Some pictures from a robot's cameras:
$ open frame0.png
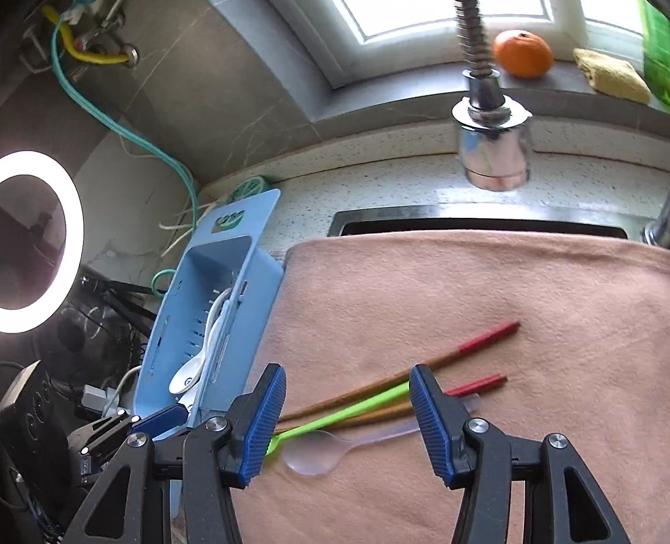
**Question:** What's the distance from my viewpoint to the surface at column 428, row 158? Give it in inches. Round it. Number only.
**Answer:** 13

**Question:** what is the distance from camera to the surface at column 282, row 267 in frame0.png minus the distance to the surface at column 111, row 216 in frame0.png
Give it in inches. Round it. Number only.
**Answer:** -4

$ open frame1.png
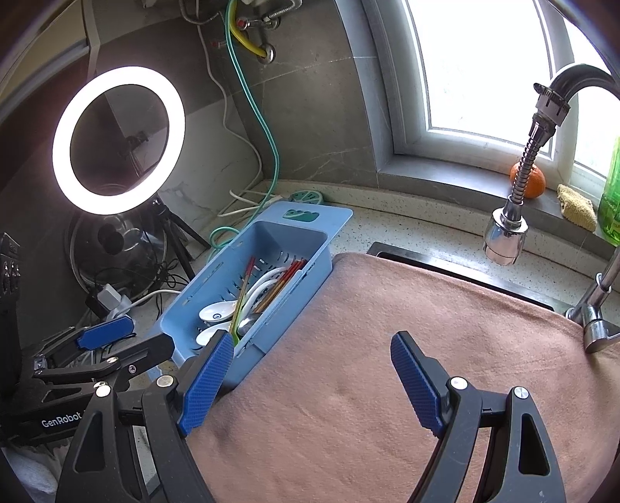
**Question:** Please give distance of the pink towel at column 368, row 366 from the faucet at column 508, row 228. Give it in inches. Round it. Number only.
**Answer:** 8

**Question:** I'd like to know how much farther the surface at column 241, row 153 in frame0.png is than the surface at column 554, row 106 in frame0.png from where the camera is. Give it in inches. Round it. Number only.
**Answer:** 10

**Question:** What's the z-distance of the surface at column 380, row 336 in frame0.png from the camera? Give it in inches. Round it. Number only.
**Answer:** 8

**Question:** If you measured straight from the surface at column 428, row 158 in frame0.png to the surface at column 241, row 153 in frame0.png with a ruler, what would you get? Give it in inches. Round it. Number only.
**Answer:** 13

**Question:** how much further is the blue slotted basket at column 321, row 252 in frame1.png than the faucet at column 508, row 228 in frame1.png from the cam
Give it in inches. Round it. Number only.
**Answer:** 5

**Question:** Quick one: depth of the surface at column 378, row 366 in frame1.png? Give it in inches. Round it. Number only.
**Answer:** 9

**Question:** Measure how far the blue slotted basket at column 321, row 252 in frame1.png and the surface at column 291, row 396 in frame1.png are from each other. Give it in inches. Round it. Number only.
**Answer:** 7

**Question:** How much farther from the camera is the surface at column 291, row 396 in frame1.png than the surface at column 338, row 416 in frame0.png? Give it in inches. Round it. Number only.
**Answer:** 2

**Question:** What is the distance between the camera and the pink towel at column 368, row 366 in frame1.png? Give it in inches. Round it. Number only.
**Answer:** 10

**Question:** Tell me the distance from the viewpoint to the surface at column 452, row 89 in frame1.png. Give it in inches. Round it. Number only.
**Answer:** 12

